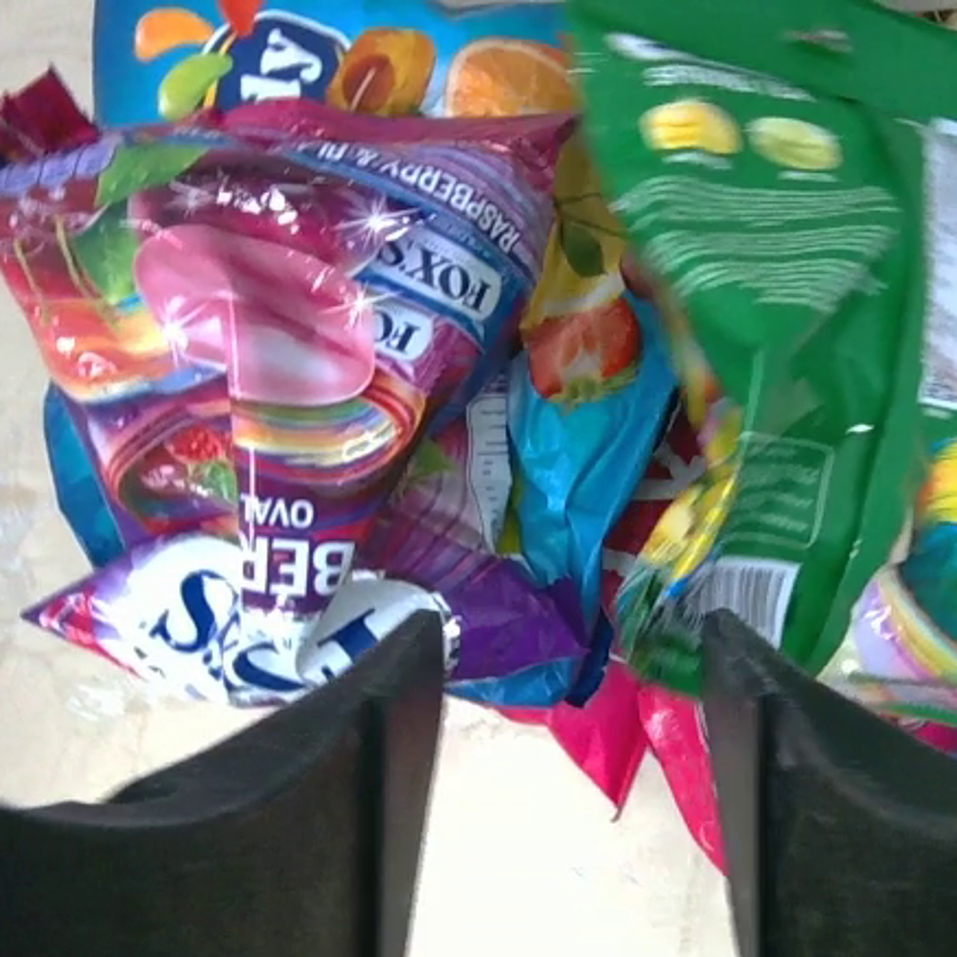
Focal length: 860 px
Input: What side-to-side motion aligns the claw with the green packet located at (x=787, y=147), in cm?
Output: 4.4 centimetres to the right
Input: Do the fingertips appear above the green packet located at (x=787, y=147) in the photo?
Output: no
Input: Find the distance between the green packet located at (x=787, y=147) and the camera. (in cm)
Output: 17.7 centimetres
